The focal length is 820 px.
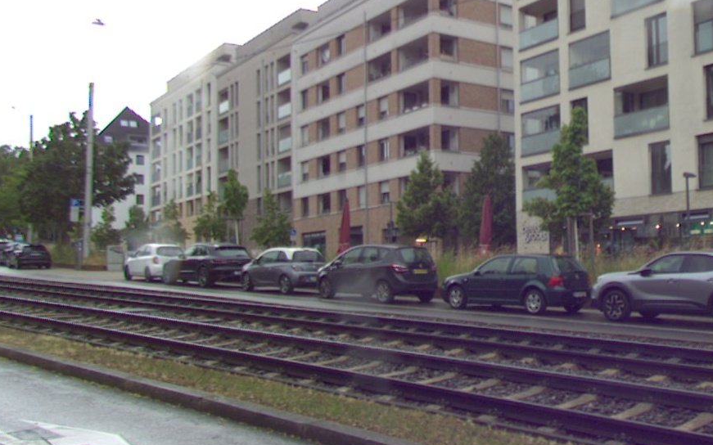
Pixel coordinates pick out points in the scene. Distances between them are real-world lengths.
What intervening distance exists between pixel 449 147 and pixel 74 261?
24.8 meters

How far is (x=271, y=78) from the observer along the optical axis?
2950 inches

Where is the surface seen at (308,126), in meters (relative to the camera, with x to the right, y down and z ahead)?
(-3.69, -7.58, 67.65)

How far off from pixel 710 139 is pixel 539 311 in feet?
61.4

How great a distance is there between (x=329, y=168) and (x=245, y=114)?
644 inches

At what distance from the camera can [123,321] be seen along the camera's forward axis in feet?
53.5

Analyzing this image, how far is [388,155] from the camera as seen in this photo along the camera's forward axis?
185 ft

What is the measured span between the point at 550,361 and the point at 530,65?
3669 centimetres

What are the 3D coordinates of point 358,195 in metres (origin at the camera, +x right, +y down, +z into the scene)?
(0.29, -1.86, 60.25)

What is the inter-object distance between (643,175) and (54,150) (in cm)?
3600

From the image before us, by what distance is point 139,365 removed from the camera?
31.4 feet

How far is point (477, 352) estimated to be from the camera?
11.5 meters

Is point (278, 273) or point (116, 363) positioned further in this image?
point (278, 273)

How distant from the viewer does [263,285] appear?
1092 inches

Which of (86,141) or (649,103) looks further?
(86,141)

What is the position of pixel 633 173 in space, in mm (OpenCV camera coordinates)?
(12796, -2252, 36437)

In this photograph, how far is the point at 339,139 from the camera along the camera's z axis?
62818 mm

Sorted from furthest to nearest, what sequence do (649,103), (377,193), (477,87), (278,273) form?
(377,193), (477,87), (649,103), (278,273)

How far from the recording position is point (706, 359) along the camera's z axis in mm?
10342

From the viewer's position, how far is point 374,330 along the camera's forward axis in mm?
15512

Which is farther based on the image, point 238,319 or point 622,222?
point 622,222

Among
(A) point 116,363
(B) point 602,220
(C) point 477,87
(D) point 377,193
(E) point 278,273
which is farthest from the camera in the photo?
(D) point 377,193

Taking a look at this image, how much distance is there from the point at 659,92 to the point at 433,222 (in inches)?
490
